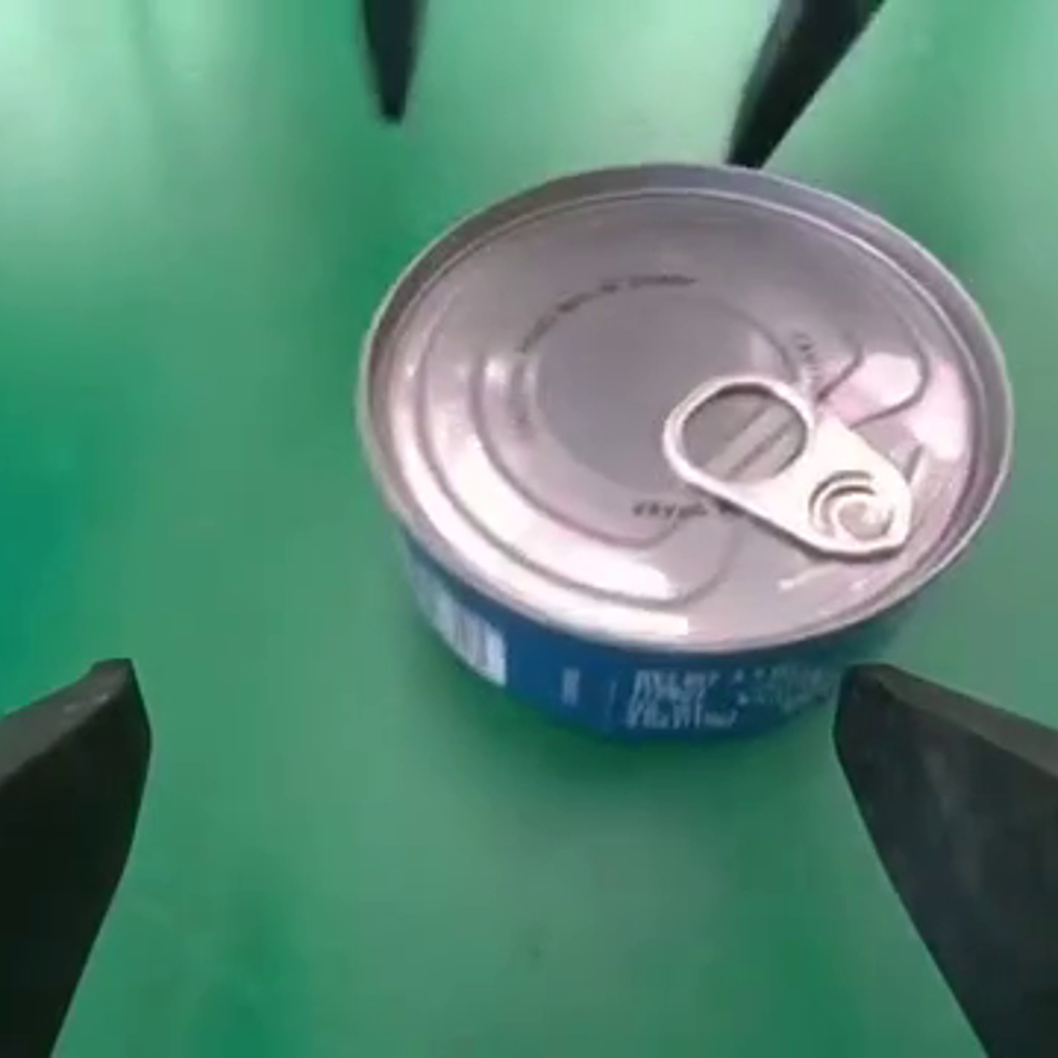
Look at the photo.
Q: Planning a pinch grasp: is the blue-labelled tin at column 689, row 407 narrower than the 0.04 m finger gap? Format: JSON
A: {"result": false}
